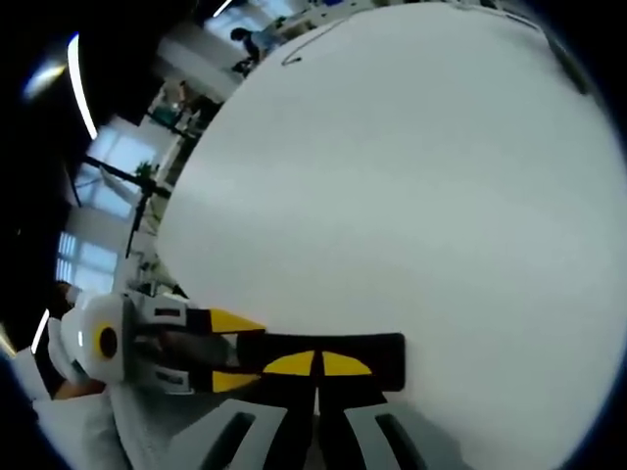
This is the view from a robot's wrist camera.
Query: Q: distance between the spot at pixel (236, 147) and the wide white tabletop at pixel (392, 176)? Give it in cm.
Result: roughly 33.1 centimeters
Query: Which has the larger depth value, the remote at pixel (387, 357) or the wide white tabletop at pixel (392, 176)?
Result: It's the wide white tabletop.
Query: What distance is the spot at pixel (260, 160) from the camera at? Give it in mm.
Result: I'd say 276 millimeters.
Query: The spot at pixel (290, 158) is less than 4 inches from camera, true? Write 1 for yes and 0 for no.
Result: 0
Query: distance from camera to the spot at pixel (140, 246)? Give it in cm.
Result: Depth: 240.2 centimeters.
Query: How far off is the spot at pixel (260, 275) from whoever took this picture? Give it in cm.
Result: Depth: 20.4 centimeters.
